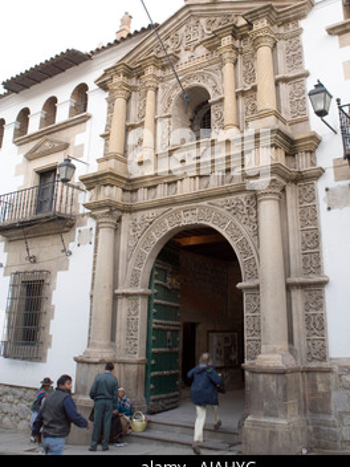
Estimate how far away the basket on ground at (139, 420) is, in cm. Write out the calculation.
Edges: (138, 411), (138, 432)
Actual span ≈ 35.8 cm
Span in the image = 432 - 411 = 21 px
Focal length ≈ 490 px
Depth = focal length · actual span / span in the image = 490 · 35.8 / 21 = 835.3 cm
